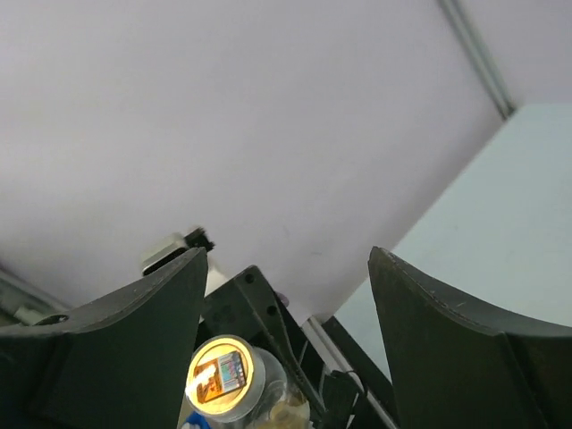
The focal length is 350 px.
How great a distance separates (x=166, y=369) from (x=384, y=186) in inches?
31.11

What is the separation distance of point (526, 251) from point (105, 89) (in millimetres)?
792

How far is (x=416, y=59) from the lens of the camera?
788mm

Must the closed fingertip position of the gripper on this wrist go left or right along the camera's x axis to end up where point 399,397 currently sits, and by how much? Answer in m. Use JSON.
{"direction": "right", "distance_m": 0.037}

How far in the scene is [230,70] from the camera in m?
0.672

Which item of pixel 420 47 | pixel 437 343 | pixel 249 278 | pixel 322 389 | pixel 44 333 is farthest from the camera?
pixel 420 47

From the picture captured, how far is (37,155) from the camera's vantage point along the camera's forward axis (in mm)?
608

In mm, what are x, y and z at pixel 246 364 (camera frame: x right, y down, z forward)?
(-22, 75, 176)

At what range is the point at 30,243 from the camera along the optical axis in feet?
2.087

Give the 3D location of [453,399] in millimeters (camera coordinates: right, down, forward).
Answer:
(36, 40, 75)

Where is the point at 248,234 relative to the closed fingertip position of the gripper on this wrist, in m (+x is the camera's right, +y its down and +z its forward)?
(-0.088, 0.022, 0.613)

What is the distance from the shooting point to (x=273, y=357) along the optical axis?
24.1 centimetres

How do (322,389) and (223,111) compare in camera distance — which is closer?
(322,389)

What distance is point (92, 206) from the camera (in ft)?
2.143

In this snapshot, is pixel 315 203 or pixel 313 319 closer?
pixel 315 203

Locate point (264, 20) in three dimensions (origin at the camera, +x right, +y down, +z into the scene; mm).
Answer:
(-50, -379, 669)

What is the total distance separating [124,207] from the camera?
26.46 inches

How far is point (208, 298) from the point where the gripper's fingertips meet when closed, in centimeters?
16.7

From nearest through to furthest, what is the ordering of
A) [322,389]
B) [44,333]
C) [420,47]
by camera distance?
[44,333]
[322,389]
[420,47]

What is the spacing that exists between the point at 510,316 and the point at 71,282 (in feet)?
2.521

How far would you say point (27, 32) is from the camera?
22.18 inches

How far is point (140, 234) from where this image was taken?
69.3 centimetres

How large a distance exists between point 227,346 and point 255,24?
0.652 metres

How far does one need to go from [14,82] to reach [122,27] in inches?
7.86

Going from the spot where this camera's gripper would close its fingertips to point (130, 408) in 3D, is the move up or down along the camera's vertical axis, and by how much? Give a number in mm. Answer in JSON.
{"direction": "down", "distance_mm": 28}

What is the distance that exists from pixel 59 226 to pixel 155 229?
170 mm

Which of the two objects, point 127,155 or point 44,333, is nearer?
point 44,333
